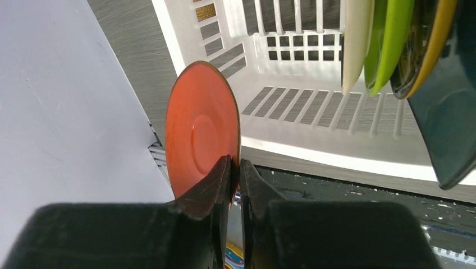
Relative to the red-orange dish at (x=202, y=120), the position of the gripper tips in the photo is lower.
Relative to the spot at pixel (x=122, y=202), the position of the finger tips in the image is higher.
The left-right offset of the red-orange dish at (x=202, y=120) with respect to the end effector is 2.3 cm left.
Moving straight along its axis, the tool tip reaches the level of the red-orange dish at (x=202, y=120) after 3.6 cm.
